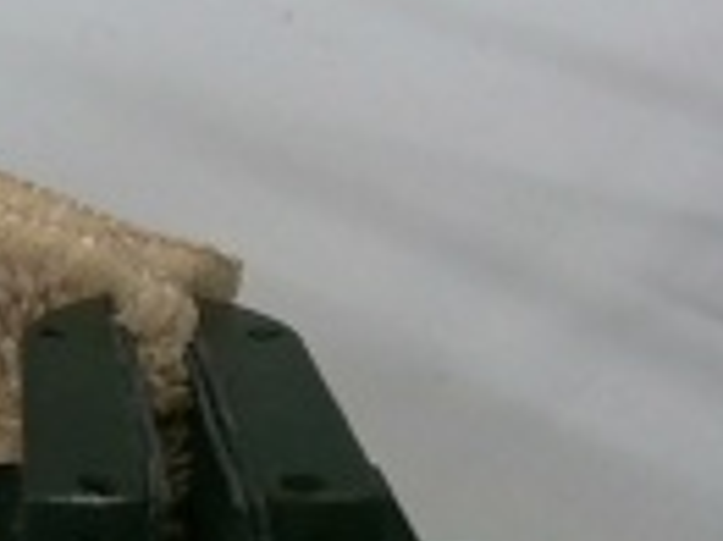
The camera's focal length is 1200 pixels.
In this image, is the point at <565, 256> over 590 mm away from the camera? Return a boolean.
False

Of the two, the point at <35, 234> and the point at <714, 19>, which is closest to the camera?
point at <35, 234>

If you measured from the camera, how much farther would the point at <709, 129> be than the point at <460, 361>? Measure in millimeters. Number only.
39

